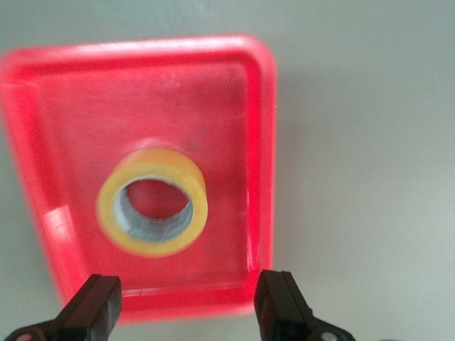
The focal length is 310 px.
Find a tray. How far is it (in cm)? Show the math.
Position in the image: (255, 148)
Edge pixels: (24, 189), (274, 172)
Apparent size = √((274 − 24)² + (189 − 172)²) = 251 px
Actual size ≈ 26.8 cm
Distance = focal length × actual size ÷ apparent size = 310 × 26.8 ÷ 251 = 33.1 cm
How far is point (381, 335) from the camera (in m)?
0.478
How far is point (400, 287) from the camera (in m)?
0.441
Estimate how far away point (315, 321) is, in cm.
12.3
